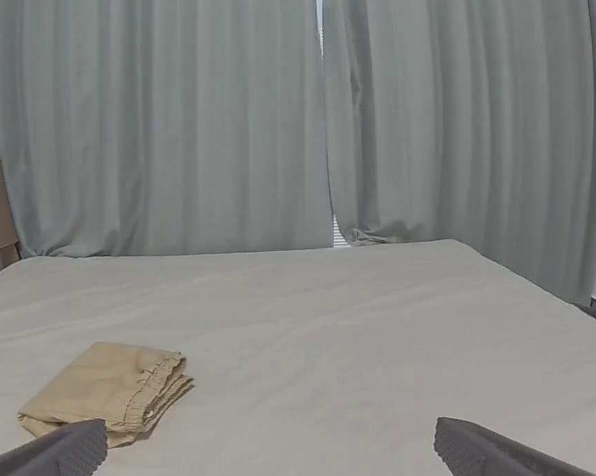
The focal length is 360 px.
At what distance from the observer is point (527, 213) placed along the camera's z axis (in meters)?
1.465

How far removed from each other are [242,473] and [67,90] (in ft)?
5.081

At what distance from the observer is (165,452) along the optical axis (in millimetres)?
426

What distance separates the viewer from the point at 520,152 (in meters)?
1.412

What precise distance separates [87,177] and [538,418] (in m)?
1.644

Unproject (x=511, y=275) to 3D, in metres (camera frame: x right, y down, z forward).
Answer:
(0.700, 0.120, 1.083)

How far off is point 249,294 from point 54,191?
1.065 m

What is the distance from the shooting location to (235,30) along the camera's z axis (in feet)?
4.170

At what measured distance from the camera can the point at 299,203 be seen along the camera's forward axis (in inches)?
57.68

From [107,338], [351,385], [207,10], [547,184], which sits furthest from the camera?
[547,184]

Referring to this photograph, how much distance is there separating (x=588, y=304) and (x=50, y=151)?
8.742ft

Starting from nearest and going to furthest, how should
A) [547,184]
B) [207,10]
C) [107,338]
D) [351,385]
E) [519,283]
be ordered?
[351,385]
[107,338]
[519,283]
[207,10]
[547,184]

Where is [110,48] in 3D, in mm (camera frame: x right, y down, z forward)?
(-742, -773, 1231)

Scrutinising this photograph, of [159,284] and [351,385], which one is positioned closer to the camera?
[351,385]

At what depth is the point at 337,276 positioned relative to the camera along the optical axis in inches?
44.77

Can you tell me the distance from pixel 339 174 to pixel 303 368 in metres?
0.962

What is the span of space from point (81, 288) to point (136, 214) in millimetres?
488

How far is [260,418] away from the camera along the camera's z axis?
501 millimetres

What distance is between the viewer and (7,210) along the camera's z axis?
1310 mm

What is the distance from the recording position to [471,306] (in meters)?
0.867

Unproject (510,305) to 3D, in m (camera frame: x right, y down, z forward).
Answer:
(0.555, 0.172, 0.858)

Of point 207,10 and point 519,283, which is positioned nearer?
point 519,283

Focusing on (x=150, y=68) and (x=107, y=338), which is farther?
(x=150, y=68)
